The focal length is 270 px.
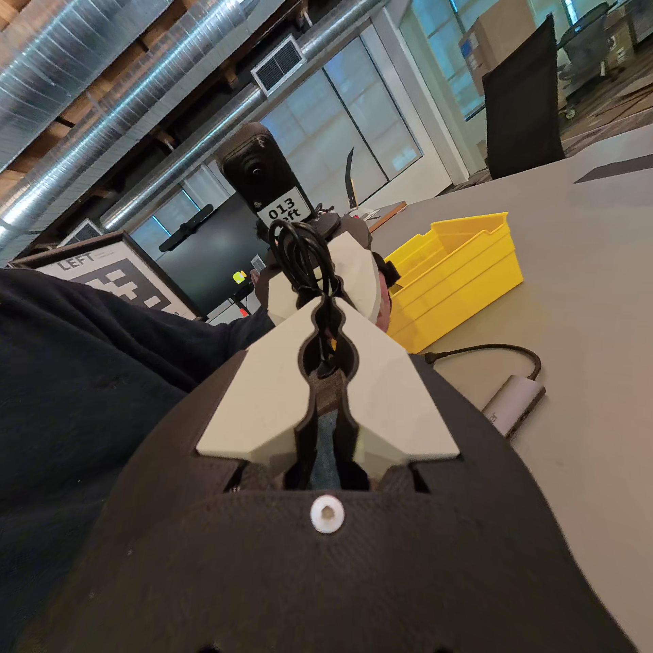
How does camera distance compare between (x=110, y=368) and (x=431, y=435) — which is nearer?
(x=431, y=435)

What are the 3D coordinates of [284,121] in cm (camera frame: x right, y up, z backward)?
(-68.5, 334.0, -446.5)

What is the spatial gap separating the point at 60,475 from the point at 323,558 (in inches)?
10.89

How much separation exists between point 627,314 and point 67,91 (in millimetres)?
3403

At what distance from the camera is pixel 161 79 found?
252.5cm

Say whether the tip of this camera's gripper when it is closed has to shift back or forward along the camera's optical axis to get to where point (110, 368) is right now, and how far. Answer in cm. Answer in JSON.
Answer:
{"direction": "forward", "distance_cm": 14.3}

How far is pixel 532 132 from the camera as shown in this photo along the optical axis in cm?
101.5

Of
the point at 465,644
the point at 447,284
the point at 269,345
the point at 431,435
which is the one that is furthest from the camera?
the point at 447,284

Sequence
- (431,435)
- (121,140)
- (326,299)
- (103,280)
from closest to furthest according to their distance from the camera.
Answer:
(431,435), (326,299), (103,280), (121,140)

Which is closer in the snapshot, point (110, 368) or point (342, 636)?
point (342, 636)

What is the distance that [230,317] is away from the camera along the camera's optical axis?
4.469 metres

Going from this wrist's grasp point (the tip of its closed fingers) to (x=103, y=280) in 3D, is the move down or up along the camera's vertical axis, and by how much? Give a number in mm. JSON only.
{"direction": "up", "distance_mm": 92}

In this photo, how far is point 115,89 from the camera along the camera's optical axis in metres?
2.474

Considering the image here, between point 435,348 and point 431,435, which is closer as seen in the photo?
point 431,435

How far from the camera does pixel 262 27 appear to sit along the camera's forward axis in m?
3.257

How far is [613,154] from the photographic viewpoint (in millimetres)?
528

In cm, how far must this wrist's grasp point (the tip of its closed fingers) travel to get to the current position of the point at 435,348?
28.9

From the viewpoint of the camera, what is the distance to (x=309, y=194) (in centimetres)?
474.8

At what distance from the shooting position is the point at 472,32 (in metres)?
3.381

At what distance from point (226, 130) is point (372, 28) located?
2.754 meters

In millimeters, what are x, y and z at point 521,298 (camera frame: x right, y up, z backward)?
(259, 37, -364)

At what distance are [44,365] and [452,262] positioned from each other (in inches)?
18.00

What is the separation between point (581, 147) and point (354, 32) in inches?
143.28

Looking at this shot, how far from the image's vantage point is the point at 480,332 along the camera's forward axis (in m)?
0.361

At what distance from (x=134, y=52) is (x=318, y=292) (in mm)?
4158

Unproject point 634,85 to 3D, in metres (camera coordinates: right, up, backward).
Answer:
(3.239, 2.528, -2.878)

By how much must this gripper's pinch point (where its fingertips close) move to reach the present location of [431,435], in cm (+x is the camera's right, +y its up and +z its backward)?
(2.6, -4.2, 8.5)
